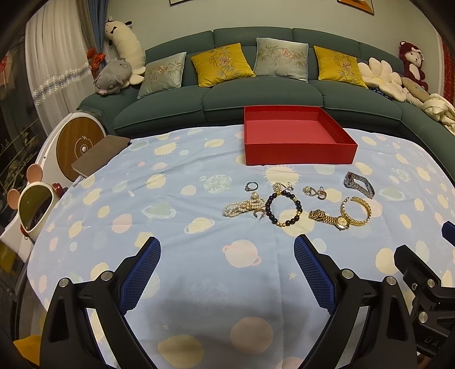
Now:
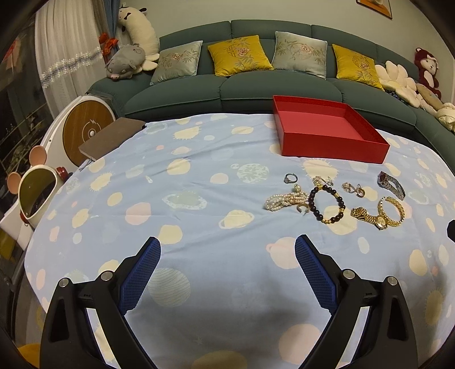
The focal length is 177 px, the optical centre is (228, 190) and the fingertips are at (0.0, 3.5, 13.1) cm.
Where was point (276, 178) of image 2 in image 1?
[238, 187]
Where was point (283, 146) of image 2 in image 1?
[246, 157]
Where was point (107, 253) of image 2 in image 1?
[98, 257]
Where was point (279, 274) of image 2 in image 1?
[232, 272]
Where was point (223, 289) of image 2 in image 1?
[185, 284]
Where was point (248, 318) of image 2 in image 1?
[203, 309]
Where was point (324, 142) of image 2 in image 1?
[285, 150]
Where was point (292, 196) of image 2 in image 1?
[249, 203]
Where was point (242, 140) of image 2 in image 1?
[212, 153]
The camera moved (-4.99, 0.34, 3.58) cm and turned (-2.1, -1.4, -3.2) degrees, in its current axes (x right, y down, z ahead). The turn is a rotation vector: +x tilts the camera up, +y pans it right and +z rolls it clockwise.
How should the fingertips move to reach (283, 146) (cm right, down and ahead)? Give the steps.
Match in image 1: (246, 157)
Lens distortion: too large to triangulate
Depth ≈ 29.3 cm
Right of the camera ≈ 9.6 cm
Down from the camera ≈ -7.8 cm
From the fingertips = (right, down, depth) - fingertips = (9.6, -7.8, 29.3) - (0.0, 3.5, 13.1) = (9.6, -11.3, 16.2) cm
Between the fingers? no
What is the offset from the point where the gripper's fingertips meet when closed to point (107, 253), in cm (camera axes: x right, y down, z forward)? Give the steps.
Match in image 1: (98, 257)
Lens distortion: too large to triangulate
Depth ≈ 19.6 cm
Right of the camera ≈ -17.2 cm
Down from the camera ≈ 8.9 cm
From the fingertips = (right, down, depth) - fingertips = (-17.2, 8.9, 19.6) - (0.0, 3.5, 13.1) = (-17.2, 5.4, 6.5) cm
Between the fingers? no
